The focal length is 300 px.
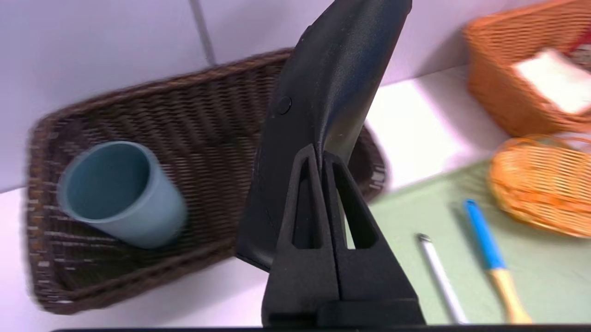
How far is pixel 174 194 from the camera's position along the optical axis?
0.938 ft

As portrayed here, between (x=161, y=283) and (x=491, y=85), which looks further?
(x=491, y=85)

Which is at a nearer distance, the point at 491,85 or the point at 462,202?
the point at 462,202

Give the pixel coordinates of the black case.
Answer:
(323,92)

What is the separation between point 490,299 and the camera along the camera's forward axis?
0.969 ft

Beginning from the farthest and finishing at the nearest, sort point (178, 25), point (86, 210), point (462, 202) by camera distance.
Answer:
point (462, 202) > point (178, 25) > point (86, 210)

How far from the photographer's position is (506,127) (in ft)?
1.32

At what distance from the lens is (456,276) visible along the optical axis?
0.31 metres

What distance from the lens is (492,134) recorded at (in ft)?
1.32

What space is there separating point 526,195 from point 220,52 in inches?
14.76

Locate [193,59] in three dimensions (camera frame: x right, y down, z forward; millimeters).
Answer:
(-103, -108, 308)

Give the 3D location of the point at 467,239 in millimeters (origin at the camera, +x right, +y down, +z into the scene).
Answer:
(194, 83, 326)

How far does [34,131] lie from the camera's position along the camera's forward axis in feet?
0.91

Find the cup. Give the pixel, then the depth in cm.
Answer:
(120,194), 28.5 cm

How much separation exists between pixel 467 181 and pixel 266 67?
0.913 feet

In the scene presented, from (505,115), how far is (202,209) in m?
0.41

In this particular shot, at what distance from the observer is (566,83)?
43.5 centimetres

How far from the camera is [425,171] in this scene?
37.4 centimetres

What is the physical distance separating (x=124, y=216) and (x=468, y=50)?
19.76 inches
